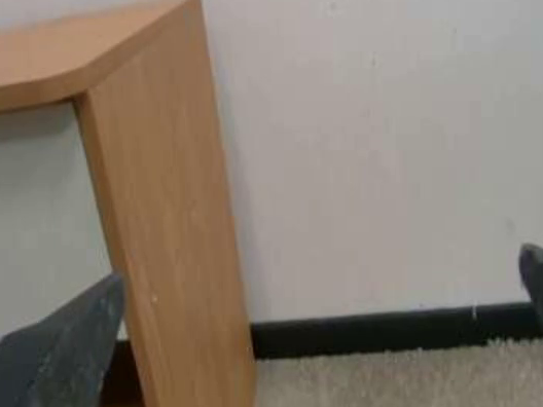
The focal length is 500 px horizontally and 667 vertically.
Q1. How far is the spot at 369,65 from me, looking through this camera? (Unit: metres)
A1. approximately 0.675 m

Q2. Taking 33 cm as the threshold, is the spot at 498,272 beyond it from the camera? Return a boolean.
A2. true

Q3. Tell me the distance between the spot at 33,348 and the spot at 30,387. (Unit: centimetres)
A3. approximately 1.0 cm

